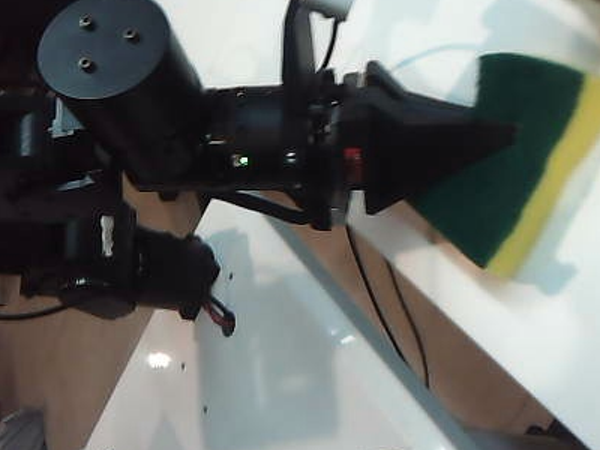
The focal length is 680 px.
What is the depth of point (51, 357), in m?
3.03
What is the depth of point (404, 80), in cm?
42.6
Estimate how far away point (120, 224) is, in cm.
47.7
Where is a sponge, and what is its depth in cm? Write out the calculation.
Location: (492, 209)
Endpoints: (452, 241), (560, 65)
Size in pixels = √((560 - 452)² + (241 - 65)²) = 206 px
Actual size ≈ 10.4 cm
Depth = focal length × actual size / size in pixels = 680 × 10.4 / 206 = 34.3 cm
